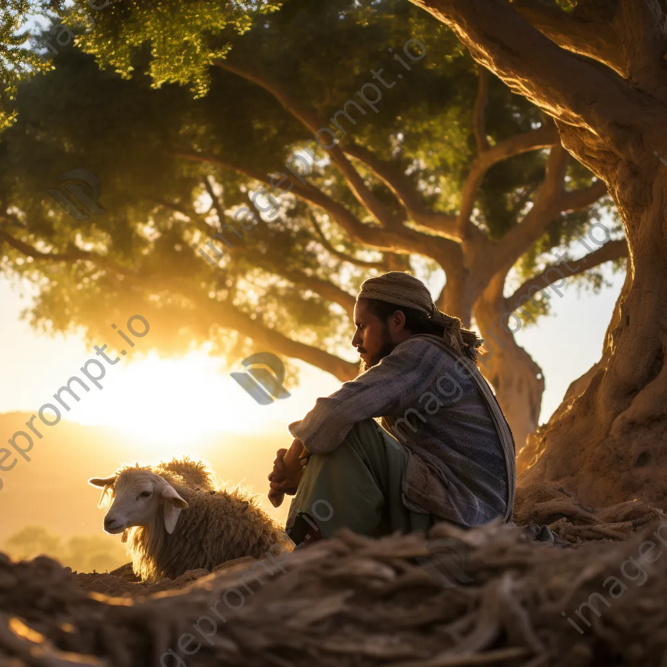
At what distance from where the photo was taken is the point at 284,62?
10.8 meters

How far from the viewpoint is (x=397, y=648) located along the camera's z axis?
154 centimetres

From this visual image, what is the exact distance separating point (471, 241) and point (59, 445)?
38.4 meters

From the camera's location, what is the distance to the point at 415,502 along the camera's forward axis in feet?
10.5

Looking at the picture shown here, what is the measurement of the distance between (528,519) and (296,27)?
329 inches

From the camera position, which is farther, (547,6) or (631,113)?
(547,6)

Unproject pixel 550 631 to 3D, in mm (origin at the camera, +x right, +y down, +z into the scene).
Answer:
(485, 668, 1654)

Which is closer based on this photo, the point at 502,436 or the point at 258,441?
the point at 502,436

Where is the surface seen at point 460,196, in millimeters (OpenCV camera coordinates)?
(2517, -2725, 14672)

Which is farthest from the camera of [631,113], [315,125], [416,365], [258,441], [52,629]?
[258,441]

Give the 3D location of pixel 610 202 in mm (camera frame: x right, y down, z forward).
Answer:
(5255, -2476, 14000)

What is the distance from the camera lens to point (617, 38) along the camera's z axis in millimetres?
6430

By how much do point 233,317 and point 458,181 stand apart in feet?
16.3

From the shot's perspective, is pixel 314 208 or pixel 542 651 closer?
pixel 542 651

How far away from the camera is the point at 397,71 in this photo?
441 inches

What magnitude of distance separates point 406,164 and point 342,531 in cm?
1229

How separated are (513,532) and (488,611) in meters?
0.40

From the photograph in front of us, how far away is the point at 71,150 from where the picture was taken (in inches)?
469

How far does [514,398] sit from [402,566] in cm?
1105

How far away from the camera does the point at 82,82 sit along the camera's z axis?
11.3 m

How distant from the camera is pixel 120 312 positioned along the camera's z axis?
15.0 metres

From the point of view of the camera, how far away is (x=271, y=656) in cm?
151

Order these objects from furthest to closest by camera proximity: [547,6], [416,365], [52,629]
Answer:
[547,6] → [416,365] → [52,629]
